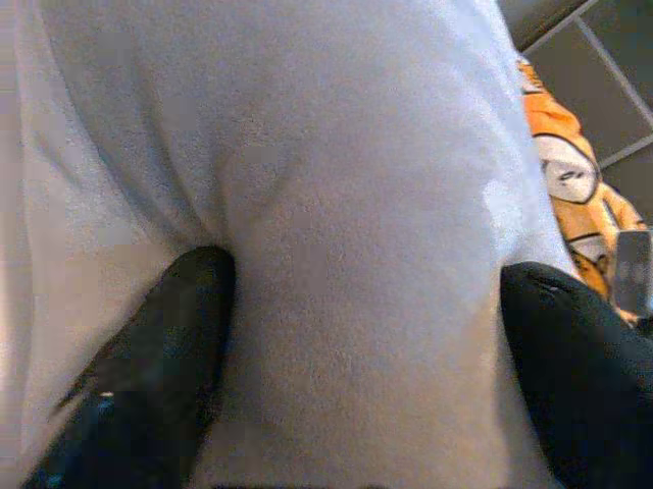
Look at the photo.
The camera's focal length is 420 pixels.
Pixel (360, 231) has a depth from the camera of 7.8 cm.
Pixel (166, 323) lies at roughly 6.7 cm from the camera.
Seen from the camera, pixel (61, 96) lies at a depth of 9.4 cm.
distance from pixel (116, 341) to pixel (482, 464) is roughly 6.4 cm
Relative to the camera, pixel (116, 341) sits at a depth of 6.4 cm.
